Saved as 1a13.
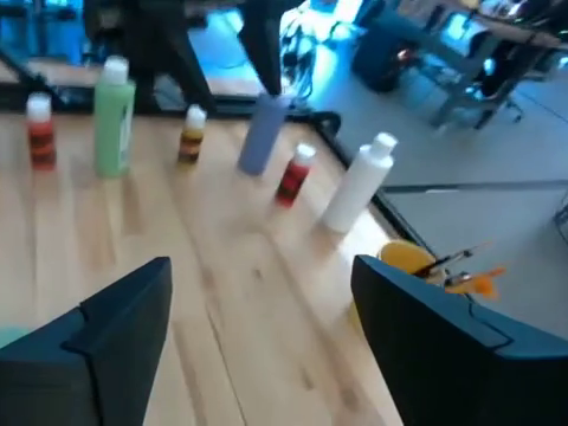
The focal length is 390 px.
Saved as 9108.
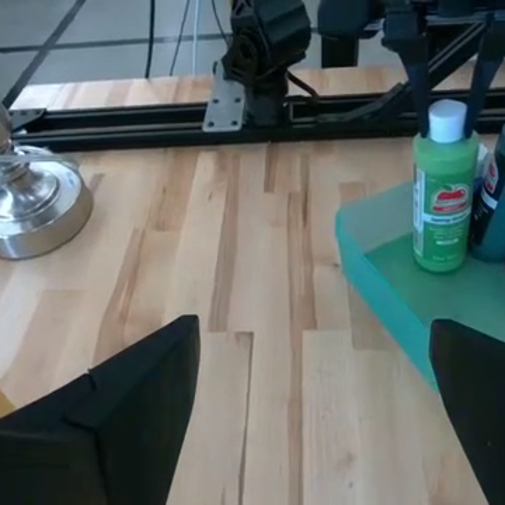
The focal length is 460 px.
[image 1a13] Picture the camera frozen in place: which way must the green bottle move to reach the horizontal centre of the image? right
